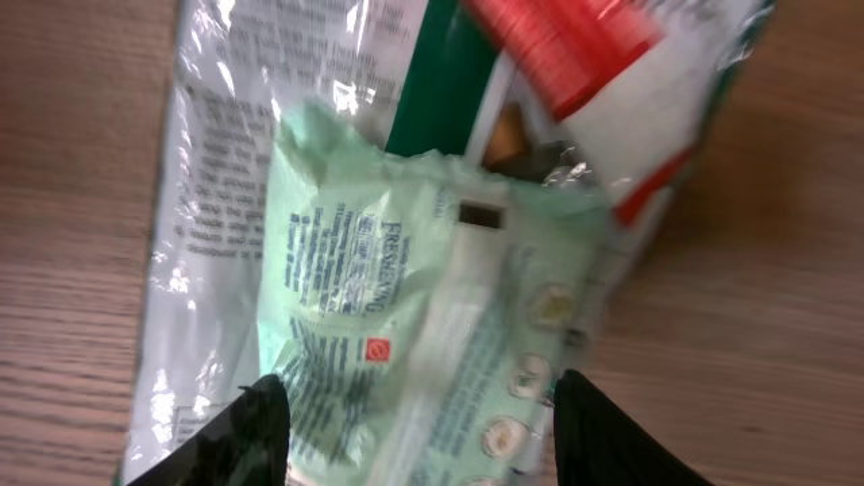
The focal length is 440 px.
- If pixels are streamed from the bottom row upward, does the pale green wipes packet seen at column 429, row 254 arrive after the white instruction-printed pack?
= no
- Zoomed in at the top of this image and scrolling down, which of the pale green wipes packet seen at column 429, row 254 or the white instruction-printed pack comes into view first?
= the white instruction-printed pack
